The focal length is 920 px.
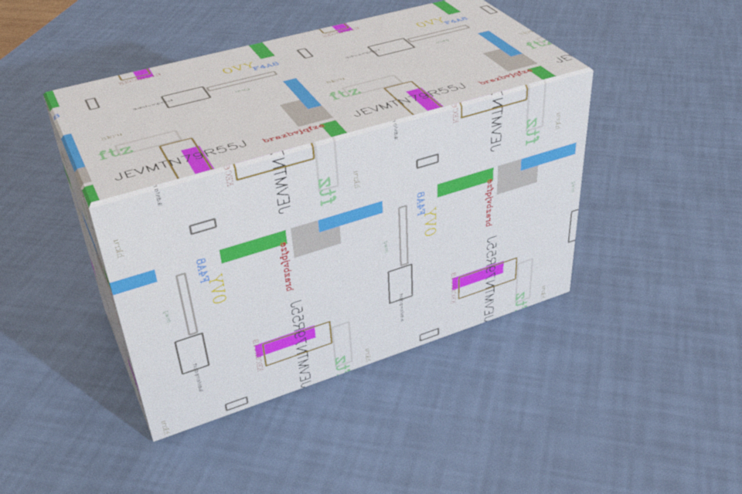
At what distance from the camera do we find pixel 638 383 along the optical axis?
10.15 inches

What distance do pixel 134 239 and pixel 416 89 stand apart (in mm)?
82

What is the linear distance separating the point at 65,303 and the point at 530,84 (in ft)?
0.537

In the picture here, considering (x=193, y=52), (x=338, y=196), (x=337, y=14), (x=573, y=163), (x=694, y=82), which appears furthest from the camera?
(x=337, y=14)

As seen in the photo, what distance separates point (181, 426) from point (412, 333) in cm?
7.0

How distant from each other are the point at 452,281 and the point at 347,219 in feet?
0.147

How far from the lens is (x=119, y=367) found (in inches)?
10.73

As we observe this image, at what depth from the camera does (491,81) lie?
24.1 centimetres

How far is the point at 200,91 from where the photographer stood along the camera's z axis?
9.59 inches

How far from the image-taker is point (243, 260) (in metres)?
0.228

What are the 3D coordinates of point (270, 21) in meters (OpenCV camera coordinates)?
(-0.052, -0.116, 0.475)

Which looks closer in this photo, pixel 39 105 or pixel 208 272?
pixel 208 272

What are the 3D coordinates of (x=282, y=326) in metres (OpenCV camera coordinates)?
(-0.024, 0.021, 0.245)

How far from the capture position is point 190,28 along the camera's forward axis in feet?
1.552

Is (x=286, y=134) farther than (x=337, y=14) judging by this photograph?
No

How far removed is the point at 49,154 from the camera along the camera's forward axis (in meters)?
0.375

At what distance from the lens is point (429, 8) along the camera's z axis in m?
0.282
